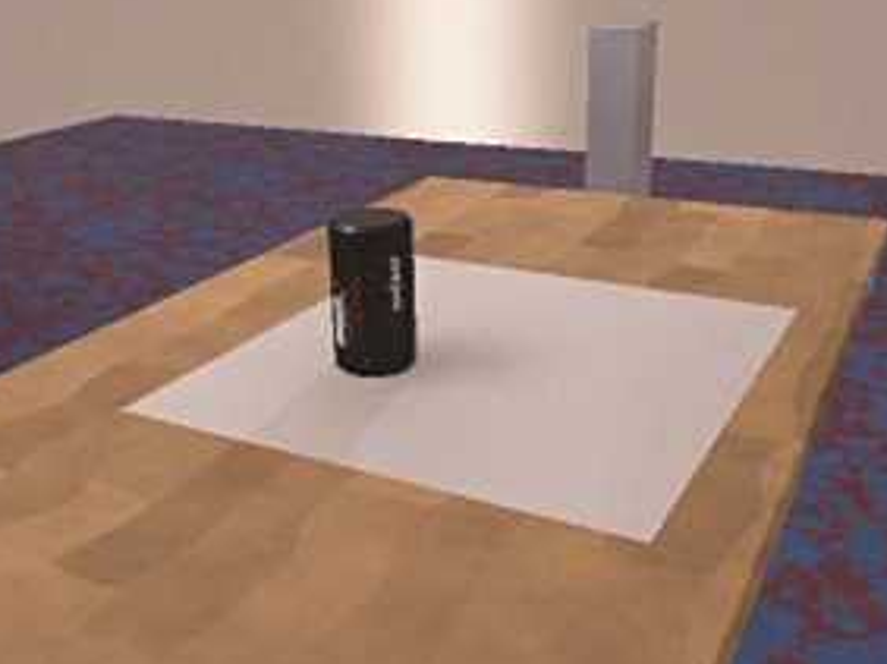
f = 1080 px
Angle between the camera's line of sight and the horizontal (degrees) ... 21
